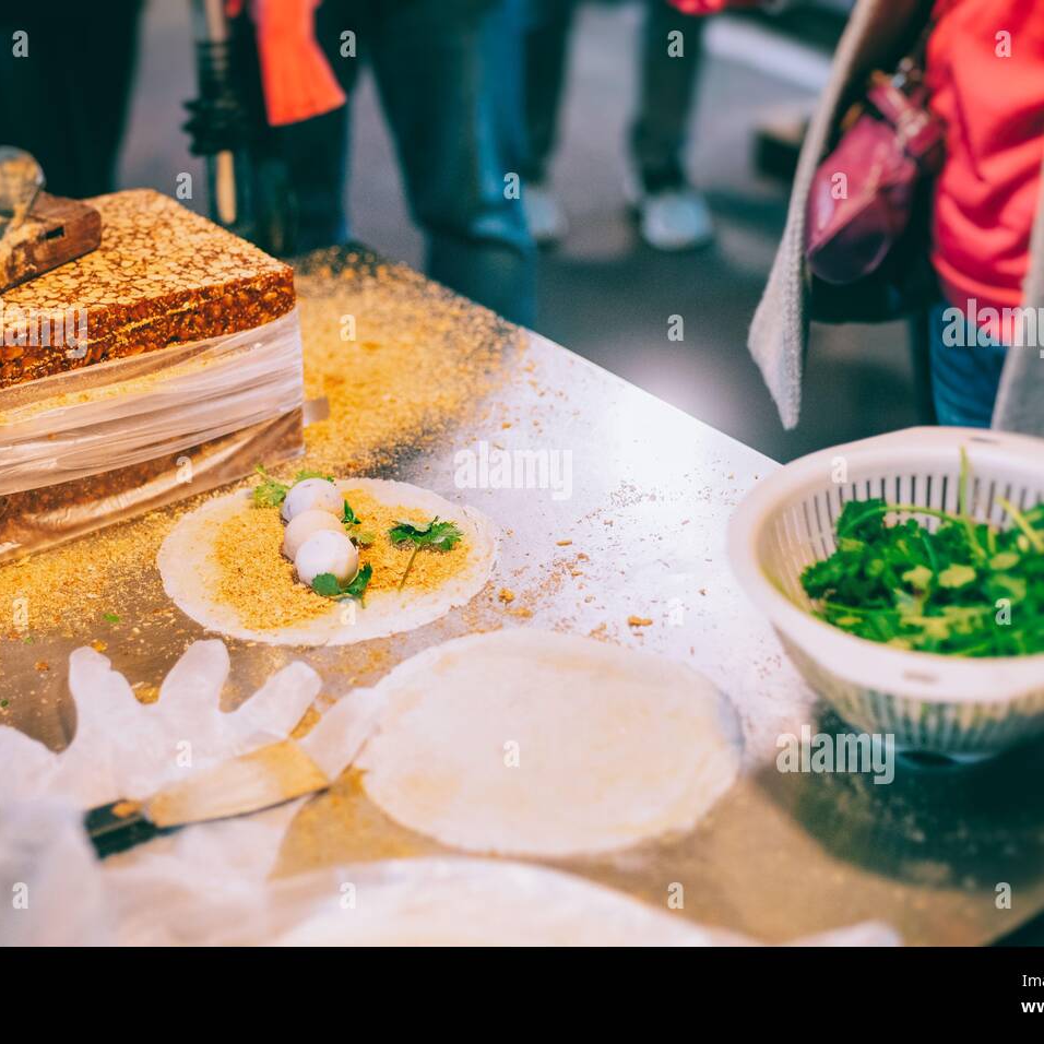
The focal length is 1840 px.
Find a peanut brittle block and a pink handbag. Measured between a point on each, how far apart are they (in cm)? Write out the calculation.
Peanut brittle block: pixel (95, 300), depth: about 127.0 cm
Pink handbag: pixel (872, 178), depth: about 133.0 cm
Gap in the image plane: about 55.7 cm
Depth gap = 133.0 - 127.0 = 6.0 cm
Straight-line distance = sqrt(gap in the image plane^2 + depth gap^2) = sqrt(55.7^2 + 6.0^2) = 56.0 cm
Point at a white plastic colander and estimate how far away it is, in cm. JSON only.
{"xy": [934, 679], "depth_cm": 100.0}
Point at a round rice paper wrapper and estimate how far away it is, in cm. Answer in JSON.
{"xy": [343, 618], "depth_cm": 121.7}
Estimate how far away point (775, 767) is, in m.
1.097
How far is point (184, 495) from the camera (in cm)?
135.4
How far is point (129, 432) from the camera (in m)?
1.302
